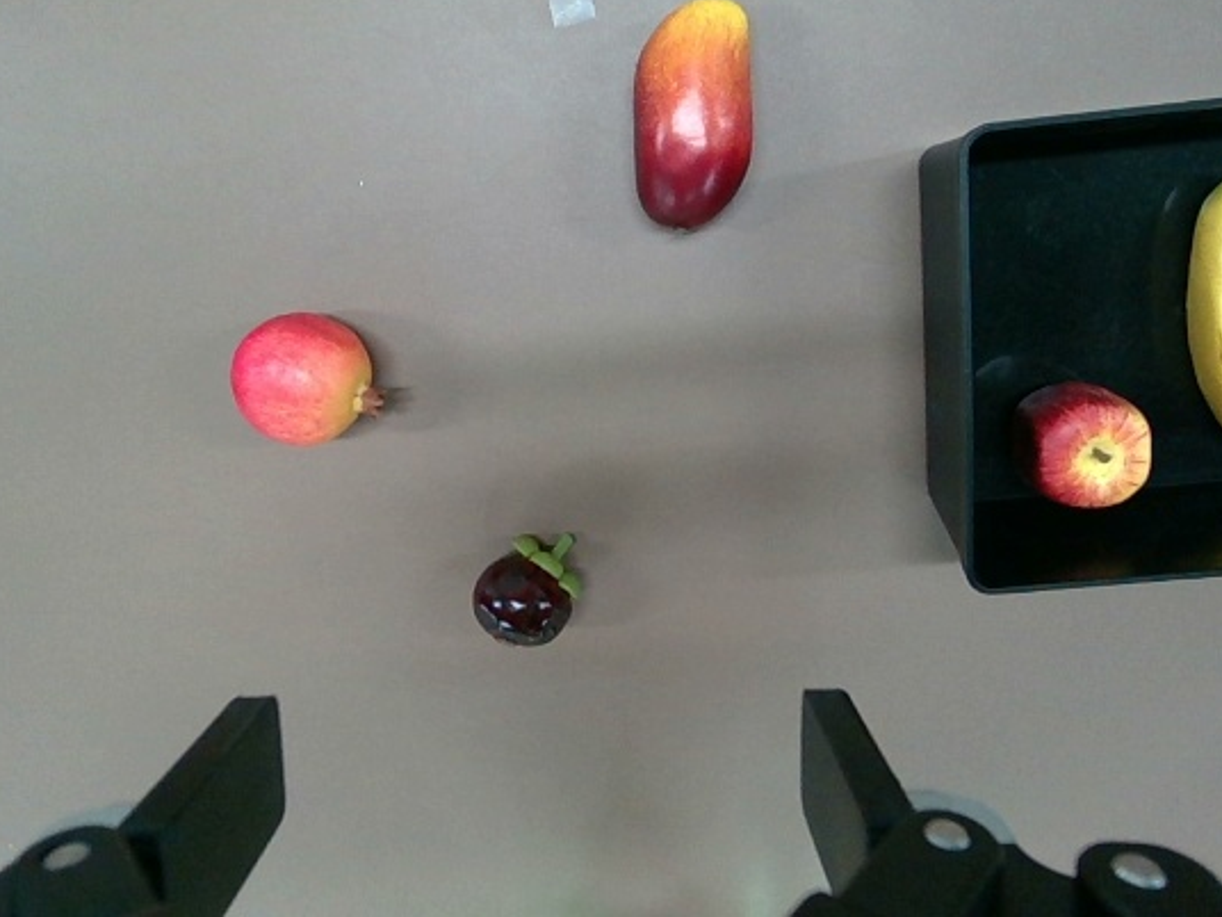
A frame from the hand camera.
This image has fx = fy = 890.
### For the red-yellow mango, is its width over 13 cm?
no

### how far away is the mangosteen near column 527, row 596 from the box near column 956, row 395
~26.9 cm

### Find the distance between the box and the camera.
~45.7 cm

### Jaw opening for the round red-yellow fruit?
~7.8 cm

### In the real world, how long is the red-yellow mango?
~11.7 cm

